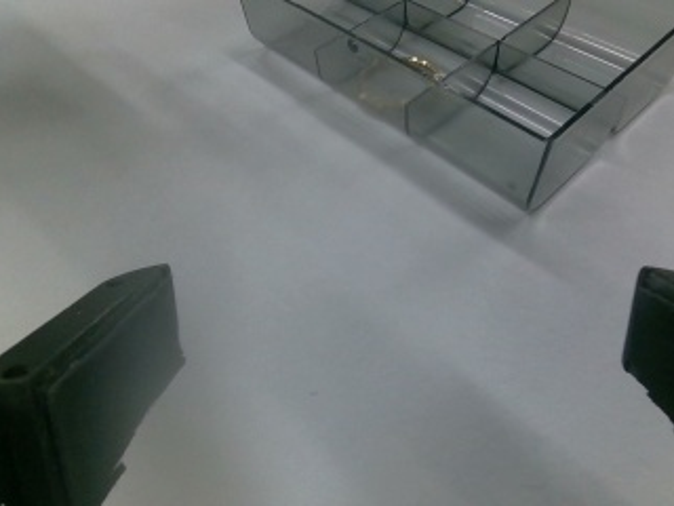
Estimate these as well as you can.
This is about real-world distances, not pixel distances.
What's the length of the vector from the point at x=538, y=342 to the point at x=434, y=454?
approx. 2.0 inches
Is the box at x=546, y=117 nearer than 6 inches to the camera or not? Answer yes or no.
no
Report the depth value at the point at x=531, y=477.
approx. 5.0 inches
